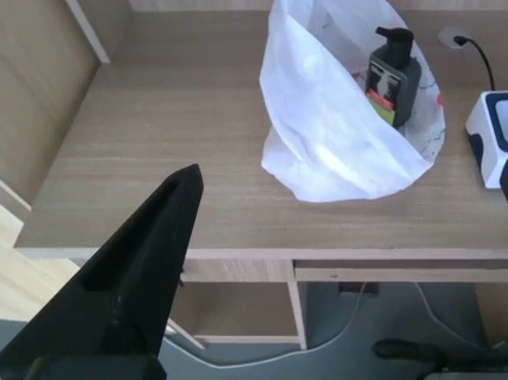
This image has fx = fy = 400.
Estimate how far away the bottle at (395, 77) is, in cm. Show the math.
True span ≈ 5.8 cm
Edge pixels: (369, 71), (417, 82)
Span in pixels = √((417 - 369)² + (82 - 71)²) = 49 px
Depth = focal length × true span / span in pixels = 400 × 5.8 / 49 = 47.3 cm
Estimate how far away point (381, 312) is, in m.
1.058
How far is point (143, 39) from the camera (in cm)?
63.7
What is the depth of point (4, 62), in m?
0.458
